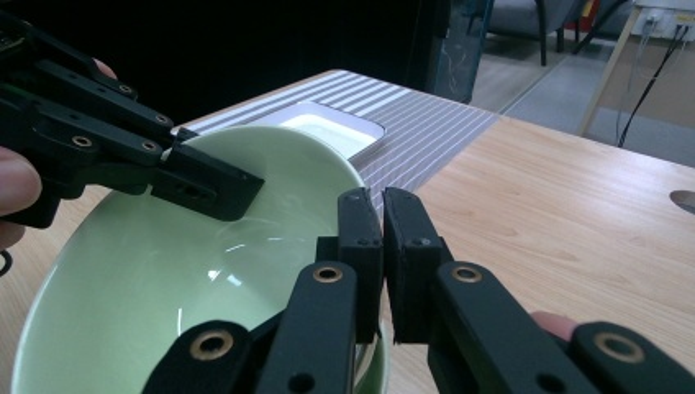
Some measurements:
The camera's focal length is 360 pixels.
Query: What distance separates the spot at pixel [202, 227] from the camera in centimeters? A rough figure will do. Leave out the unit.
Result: 16
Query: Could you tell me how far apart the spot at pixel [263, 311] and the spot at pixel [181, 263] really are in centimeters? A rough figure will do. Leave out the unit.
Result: 4
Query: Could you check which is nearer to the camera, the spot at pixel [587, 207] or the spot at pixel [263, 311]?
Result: spot at pixel [263, 311]
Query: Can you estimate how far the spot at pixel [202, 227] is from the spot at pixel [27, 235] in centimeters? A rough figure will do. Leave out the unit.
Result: 26
